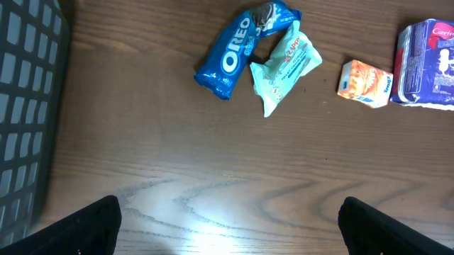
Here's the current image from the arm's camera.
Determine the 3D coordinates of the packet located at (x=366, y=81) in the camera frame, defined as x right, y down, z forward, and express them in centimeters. (20.6, -7.0, 34.4)
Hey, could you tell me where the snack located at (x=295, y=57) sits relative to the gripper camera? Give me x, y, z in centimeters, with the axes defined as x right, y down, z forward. (9.0, -9.6, 31.3)
